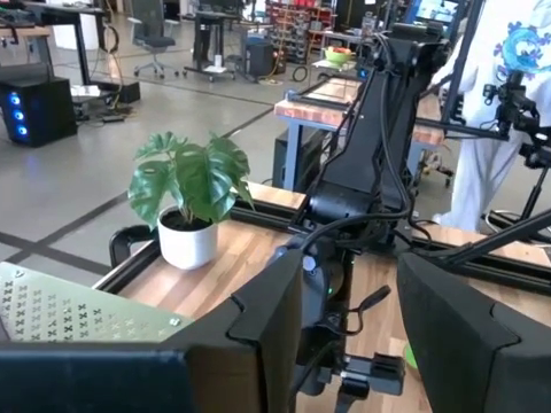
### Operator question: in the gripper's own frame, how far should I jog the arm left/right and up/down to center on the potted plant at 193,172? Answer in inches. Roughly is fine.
7 inches left, 3 inches down.

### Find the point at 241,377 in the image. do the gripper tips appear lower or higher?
Higher.

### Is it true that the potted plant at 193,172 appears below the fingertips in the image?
No.

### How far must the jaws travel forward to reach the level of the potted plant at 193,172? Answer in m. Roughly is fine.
0.39 metres.

